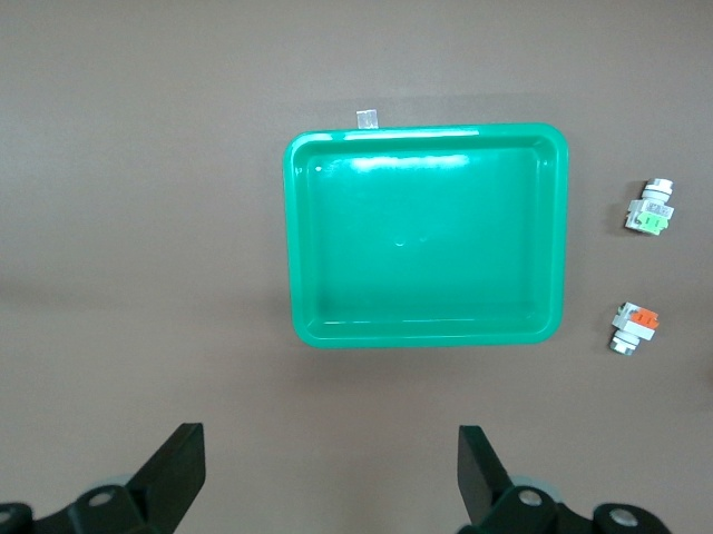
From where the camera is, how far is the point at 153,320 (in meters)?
0.580

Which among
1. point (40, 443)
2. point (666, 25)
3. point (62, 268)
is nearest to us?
point (666, 25)

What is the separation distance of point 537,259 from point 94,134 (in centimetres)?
57.7

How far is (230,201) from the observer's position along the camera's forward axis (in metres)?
0.545

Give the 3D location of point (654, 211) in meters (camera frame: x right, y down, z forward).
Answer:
(0.353, -0.072, 0.513)

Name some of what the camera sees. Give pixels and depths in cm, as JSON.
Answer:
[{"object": "green tray", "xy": [423, 333], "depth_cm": 54.8}, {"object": "small tape scrap", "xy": [368, 118], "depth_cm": 51.9}]

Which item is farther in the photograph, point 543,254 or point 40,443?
point 40,443

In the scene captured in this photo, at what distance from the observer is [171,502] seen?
124 mm

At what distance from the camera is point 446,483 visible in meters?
0.615

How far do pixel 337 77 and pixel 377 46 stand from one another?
0.191 feet

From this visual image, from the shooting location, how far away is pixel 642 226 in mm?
520

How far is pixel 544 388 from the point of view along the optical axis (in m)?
0.581

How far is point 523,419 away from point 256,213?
0.454m

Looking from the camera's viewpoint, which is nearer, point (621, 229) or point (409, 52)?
point (409, 52)

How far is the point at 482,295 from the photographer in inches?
22.05

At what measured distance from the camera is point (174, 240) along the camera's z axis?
21.93 inches

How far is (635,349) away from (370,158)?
42.9 centimetres

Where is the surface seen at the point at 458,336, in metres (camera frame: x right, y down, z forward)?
(0.124, 0.081, 0.542)
